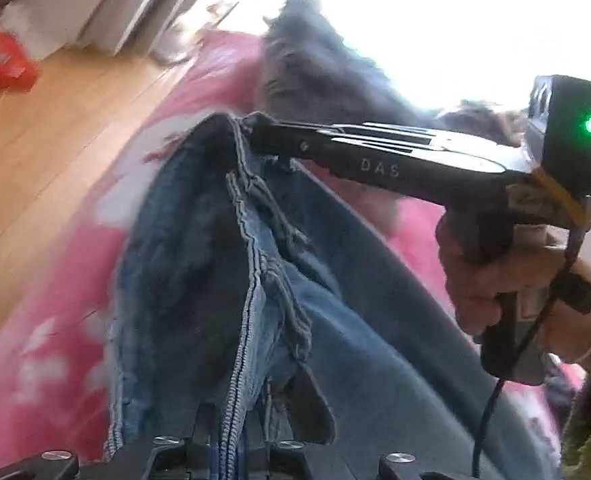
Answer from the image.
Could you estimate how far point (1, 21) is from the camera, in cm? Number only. 110
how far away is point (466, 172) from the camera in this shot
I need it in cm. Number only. 22
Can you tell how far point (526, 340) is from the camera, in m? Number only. 0.26
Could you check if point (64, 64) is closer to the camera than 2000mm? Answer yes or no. yes
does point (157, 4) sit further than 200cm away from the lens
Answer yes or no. no
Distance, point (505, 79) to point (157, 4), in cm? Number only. 169
